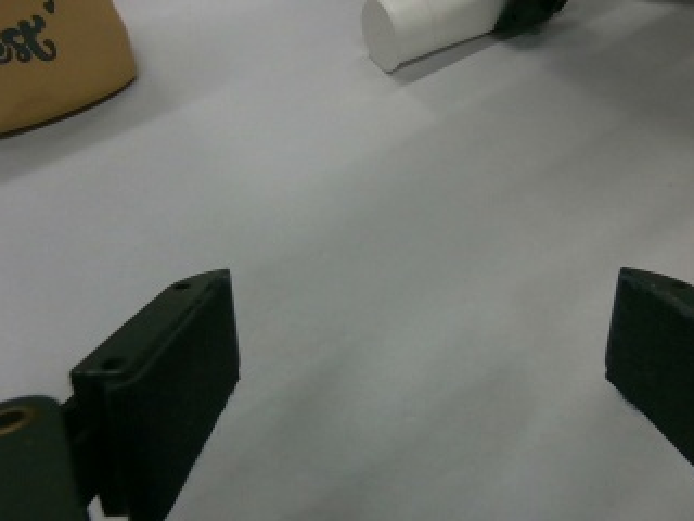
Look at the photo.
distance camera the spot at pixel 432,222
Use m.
0.152 m

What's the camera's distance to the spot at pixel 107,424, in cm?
6.3 cm

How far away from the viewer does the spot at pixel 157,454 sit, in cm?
6.8 cm

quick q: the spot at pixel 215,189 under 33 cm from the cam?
yes

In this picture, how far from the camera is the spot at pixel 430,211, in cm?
15.4 cm

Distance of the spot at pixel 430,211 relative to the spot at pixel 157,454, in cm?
11.1 cm

